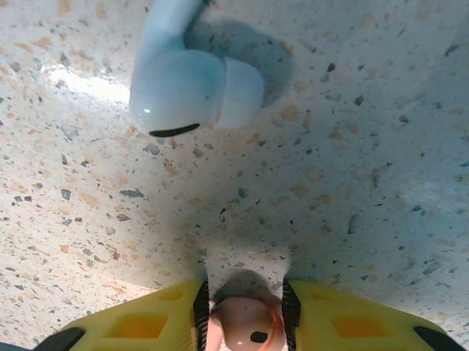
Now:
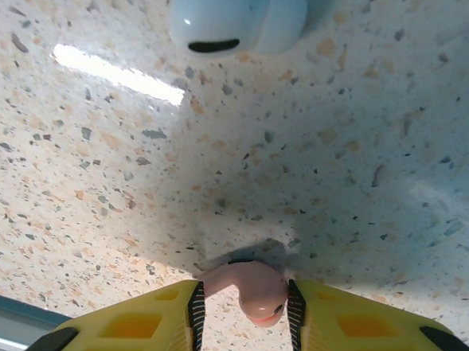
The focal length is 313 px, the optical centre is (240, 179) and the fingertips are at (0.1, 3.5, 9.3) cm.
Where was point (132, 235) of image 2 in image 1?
[119, 283]
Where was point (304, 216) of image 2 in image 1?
[285, 262]
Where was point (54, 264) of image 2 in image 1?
[45, 311]
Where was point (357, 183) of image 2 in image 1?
[334, 231]
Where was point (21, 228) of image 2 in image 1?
[10, 279]
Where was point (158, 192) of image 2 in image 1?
[140, 244]
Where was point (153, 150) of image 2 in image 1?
[132, 207]
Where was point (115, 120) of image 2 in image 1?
[92, 182]
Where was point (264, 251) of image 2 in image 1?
[249, 294]
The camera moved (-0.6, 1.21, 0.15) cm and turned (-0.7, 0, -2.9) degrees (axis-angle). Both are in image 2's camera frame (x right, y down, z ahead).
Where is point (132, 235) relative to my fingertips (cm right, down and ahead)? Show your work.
Match in image 1: (119, 283)
Lens distortion: small
With the camera's turn undone = (119, 283) rotated by (0.7, 0, 2.9) degrees = (114, 273)
Shift in y = 273 - 235 = 38 px
Pixels from centre = 273 - 179 = 94 px
Depth = (focal length * move down - pixels from centre * move ahead) / shift = (313 * 1.21 - 94 * 0.15) / 38 = (378.73 - 14.1) / 38 = 364.63 / 38 = 9.6 cm
Right of the camera = (x - centre x) * depth / focal length = (132 - 240) * 9.6 / 313 = -3.3 cm
Down from the camera = (y - centre y) * depth / focal length = (235 - 179) * 9.6 / 313 = 1.7 cm
From the fingertips = (right, down, depth) - fingertips = (-3.3, 1.7, 9.6) - (0.1, 3.5, 9.3) = (-3.4, -1.8, 0.3) cm
Would closing now pinch that exact spot? maybe
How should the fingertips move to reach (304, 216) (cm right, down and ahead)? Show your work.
Match in image 1: (285, 262)
Lens distortion: small
With the camera's turn undone = (285, 262) rotated by (0.7, 0, 2.9) degrees = (281, 260)
Shift in y = 260 - 216 = 44 px
Pixels from centre = 260 - 179 = 81 px
Depth = (focal length * move down - pixels from centre * move ahead) / shift = (313 * 1.21 - 81 * 0.15) / 44 = (378.73 - 12.15) / 44 = 366.58 / 44 = 8.3 cm
Right of the camera = (x - centre x) * depth / focal length = (304 - 240) * 8.3 / 313 = 1.7 cm
Down from the camera = (y - centre y) * depth / focal length = (216 - 179) * 8.3 / 313 = 1.0 cm
From the fingertips = (right, down, depth) - fingertips = (1.7, 1.0, 8.3) - (0.1, 3.5, 9.3) = (1.6, -2.5, -1.0) cm
Would closing now pinch that exact spot? no
